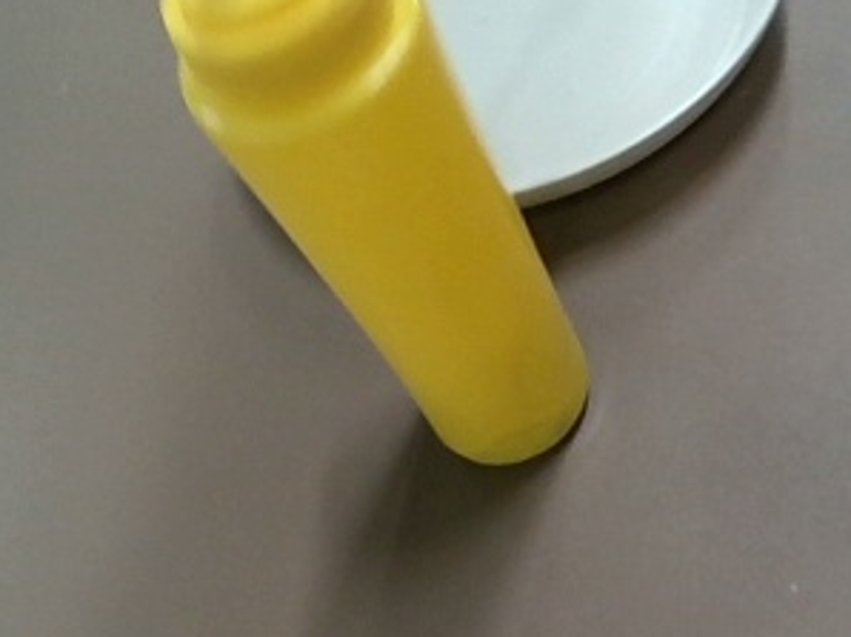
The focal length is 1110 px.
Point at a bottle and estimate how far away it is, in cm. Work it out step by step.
Location: (312, 69)
Opposite edges: (233, 163), (446, 67)
Apparent span = √((446 - 233)² + (163 - 67)²) = 234 px
Actual span ≈ 4.2 cm
Depth = focal length × actual span / apparent span = 1110 × 4.2 / 234 = 19.9 cm
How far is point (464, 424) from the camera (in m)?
0.281
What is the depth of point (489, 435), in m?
0.286
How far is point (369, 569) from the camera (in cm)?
29.6
